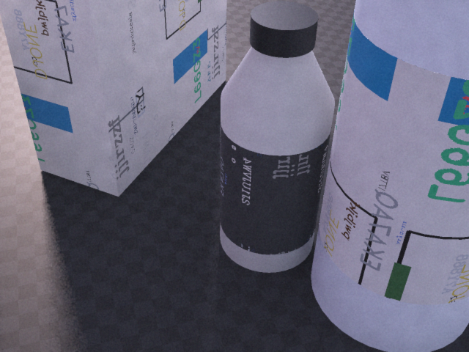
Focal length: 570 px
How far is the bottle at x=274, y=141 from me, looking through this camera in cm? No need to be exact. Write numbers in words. Twenty-six centimetres
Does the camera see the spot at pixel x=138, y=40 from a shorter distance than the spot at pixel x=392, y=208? No
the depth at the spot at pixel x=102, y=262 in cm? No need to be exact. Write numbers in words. Thirty-two centimetres
